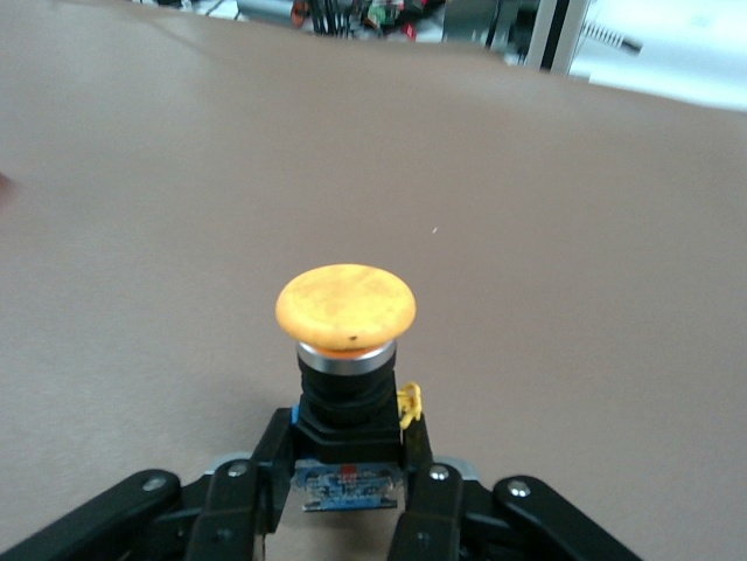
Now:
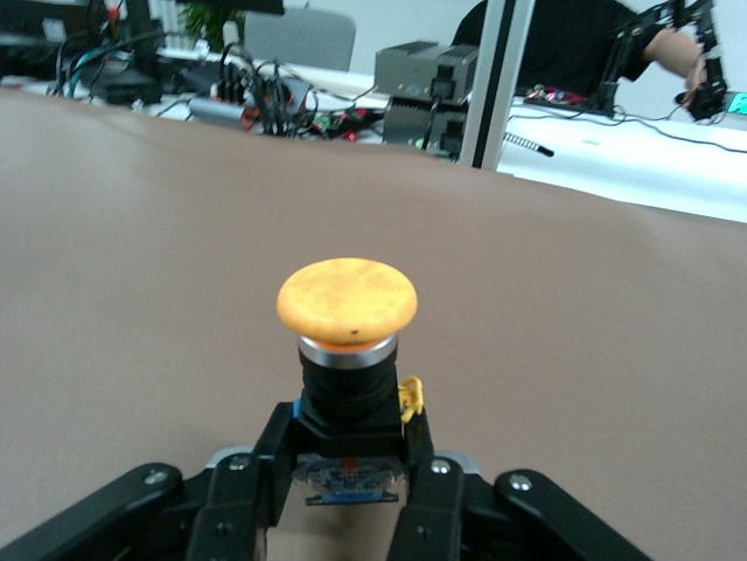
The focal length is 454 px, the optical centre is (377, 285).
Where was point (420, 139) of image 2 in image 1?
[485, 32]
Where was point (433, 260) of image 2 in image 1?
[484, 186]
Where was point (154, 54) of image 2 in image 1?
out of view
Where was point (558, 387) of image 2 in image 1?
[598, 333]
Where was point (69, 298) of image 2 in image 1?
[135, 228]
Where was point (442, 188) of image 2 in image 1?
[504, 98]
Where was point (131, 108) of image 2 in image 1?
[180, 6]
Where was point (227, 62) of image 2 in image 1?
out of view
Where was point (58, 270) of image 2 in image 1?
[124, 199]
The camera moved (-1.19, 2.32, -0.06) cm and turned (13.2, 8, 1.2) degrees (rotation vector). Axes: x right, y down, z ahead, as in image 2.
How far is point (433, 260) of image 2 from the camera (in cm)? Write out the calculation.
Match in image 1: (484, 186)
Lens distortion: small
Corrected for the turn = (484, 186) rotated by (-13.2, -8, -1.2) degrees = (416, 292)
Disparity in y = 292 - 260 = 32 px
Pixels from centre = 292 - 285 = 7 px
Depth = (focal length * move down - pixels from centre * move ahead) / disparity = (454 * 2.32 - 7 * (-0.06)) / 32 = (1053.28 - (-0.42)) / 32 = 1053.7 / 32 = 32.9 cm
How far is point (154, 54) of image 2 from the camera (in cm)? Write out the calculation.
Match in image 1: out of view, so can't triangulate
Depth by eye ~ 71.3 cm
